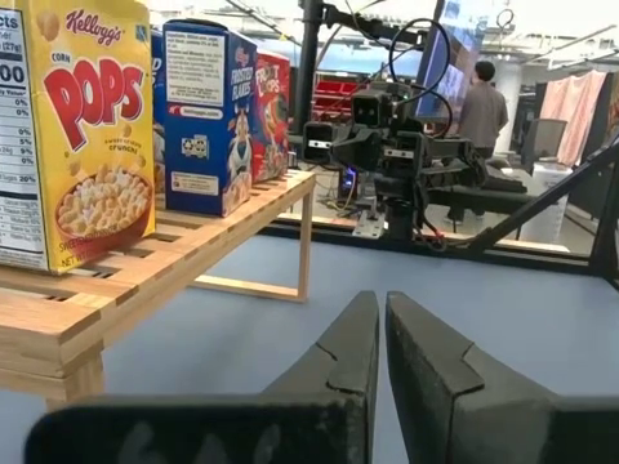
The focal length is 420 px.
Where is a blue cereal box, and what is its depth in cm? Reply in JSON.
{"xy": [209, 56], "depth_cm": 25.3}
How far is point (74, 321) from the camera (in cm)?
14.5
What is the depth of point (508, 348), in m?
0.47
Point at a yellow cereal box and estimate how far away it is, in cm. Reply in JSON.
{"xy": [47, 58], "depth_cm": 15.3}
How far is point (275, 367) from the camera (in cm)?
40.0
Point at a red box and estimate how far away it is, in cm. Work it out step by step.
Pixel: (270, 108)
Endpoints: (268, 178), (271, 53)
Apparent span = sqrt((271 - 268)^2 + (178 - 53)^2) = 125 px
Real span: about 11.2 cm
Depth = focal length * real span / apparent span = 420 * 11.2 / 125 = 37.6 cm
